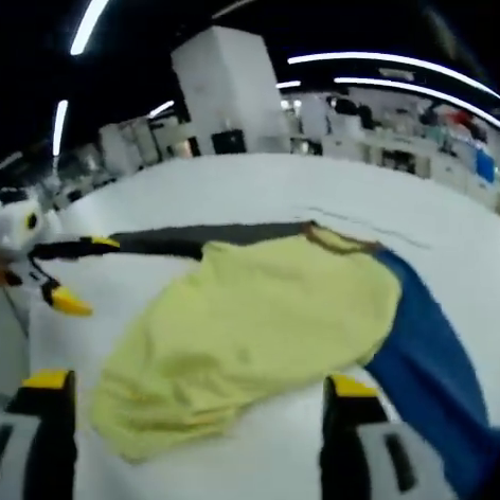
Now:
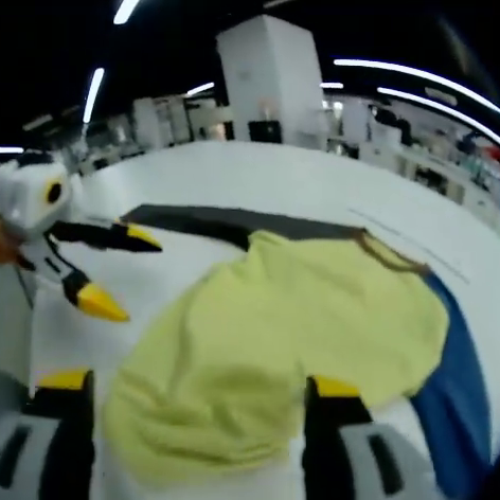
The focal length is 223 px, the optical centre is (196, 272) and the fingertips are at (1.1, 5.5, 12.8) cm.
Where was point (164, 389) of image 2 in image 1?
[136, 381]
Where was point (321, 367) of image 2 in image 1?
[268, 350]
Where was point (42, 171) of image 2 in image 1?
[22, 206]
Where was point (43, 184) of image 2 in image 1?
[24, 216]
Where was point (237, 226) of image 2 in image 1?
[192, 240]
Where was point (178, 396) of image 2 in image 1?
[146, 385]
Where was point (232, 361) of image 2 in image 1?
[184, 352]
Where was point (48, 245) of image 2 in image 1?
[32, 264]
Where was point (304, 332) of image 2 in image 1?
[250, 322]
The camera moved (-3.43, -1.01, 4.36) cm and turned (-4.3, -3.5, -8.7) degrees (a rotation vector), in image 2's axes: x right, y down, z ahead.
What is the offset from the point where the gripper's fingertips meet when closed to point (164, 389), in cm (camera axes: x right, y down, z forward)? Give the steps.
In image 1: (136, 381)
Lens distortion: noticeable, but triangulation still works here
Corrected for the turn = (136, 381) rotated by (4.3, 3.5, 8.7) degrees = (138, 351)
Shift in y = 351 - 389 = -38 px
Pixels from centre = 351 - 272 = 79 px
Depth = (focal length × move down - pixels from centre × move ahead) / shift = (223 × (-1.01) - 79 × 4.36) / (-38) = (-225.23 - 344.44) / (-38) = -569.67 / (-38) = 15.0 cm
Right of the camera ≈ -2.3 cm
Down from the camera ≈ 8.7 cm
From the fingertips = (right, down, depth) - fingertips = (-2.3, 8.7, 15.0) - (1.1, 5.5, 12.8) = (-3.4, 3.2, 2.2) cm
Would the fingertips close on that exact spot? no
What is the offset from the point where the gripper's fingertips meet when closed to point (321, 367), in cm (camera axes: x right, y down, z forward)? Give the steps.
In image 1: (268, 350)
Lens distortion: too large to triangulate
Estimated depth ≈ 14.8 cm
Right of the camera ≈ 10.1 cm
Down from the camera ≈ 7.6 cm
From the fingertips = (right, down, depth) - fingertips = (10.1, 7.6, 14.8) - (1.1, 5.5, 12.8) = (9.0, 2.1, 2.0) cm
Would the fingertips close on that exact spot? no
